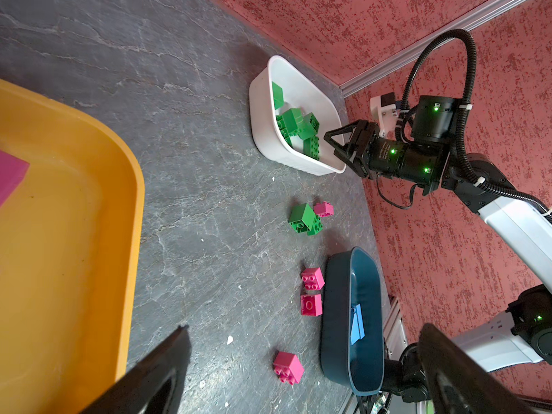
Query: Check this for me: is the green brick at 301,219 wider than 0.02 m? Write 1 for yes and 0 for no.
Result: 1
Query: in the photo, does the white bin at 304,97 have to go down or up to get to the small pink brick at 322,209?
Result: down
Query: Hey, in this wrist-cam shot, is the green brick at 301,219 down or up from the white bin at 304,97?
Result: down
